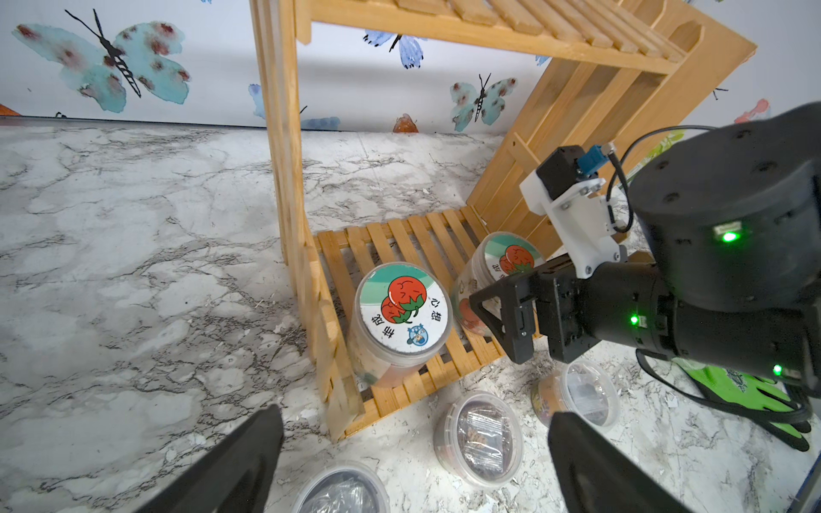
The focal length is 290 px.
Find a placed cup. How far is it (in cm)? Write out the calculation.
Pixel: (477, 433)
Edge pixels: (443, 416), (520, 463)
Apparent size = sqrt((520 - 443)^2 + (463 - 416)^2) = 90 px
True size ≈ 7.2 cm
Distance = focal length * true size / apparent size = 290 * 7.2 / 90 = 23.2 cm
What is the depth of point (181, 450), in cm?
23.1
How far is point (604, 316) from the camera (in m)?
0.19
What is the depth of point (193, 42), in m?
0.36
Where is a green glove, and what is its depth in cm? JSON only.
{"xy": [725, 385], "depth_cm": 42.8}
